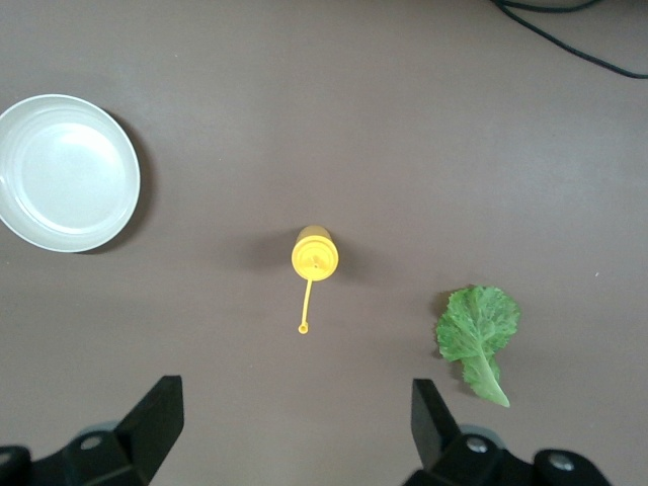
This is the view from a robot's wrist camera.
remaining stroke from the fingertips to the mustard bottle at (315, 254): 9.1 in
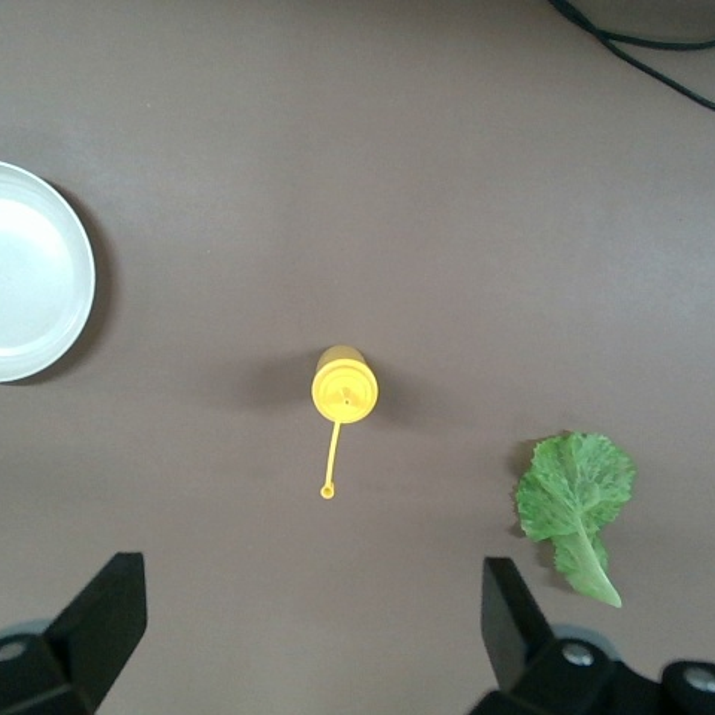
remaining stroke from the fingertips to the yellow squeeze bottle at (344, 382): 9.7 in
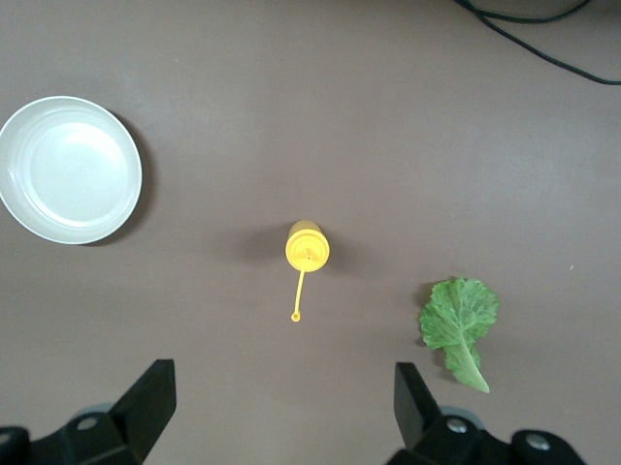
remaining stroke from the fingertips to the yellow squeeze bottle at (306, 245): 9.4 in
